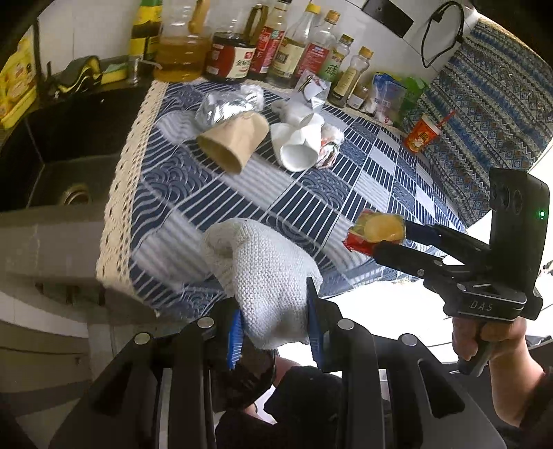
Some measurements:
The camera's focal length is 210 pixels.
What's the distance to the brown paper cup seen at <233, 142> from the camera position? 22.2 cm
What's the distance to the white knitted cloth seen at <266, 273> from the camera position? 9.7 cm
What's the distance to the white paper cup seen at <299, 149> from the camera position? 26.2 cm
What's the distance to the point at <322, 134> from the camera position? 32.7 cm
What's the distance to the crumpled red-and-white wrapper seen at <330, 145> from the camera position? 30.0 cm
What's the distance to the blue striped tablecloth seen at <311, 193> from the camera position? 29.0 cm
